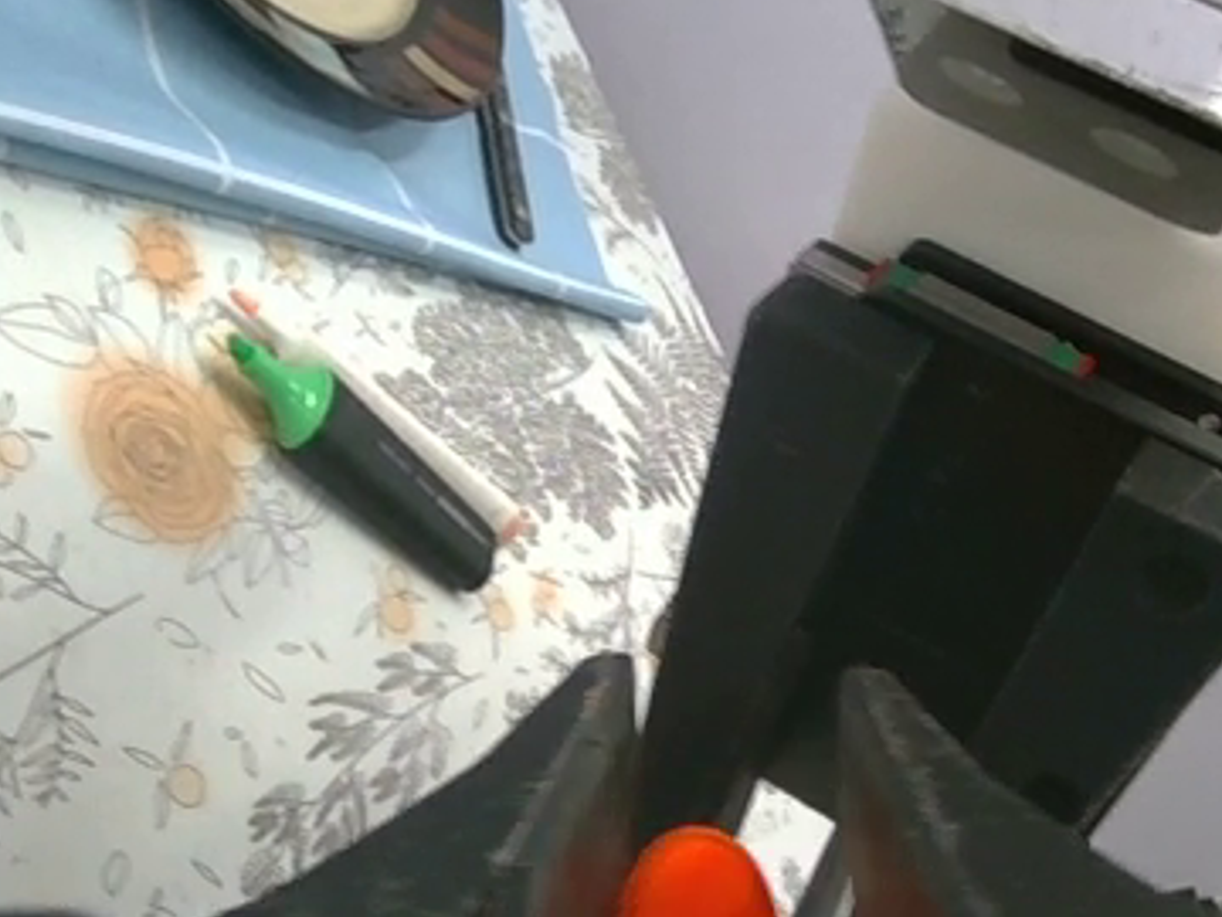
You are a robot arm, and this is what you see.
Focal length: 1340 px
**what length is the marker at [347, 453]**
3.8 inches

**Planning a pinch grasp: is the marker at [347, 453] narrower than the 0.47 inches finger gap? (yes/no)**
no

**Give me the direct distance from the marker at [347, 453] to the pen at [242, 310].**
1.7 inches

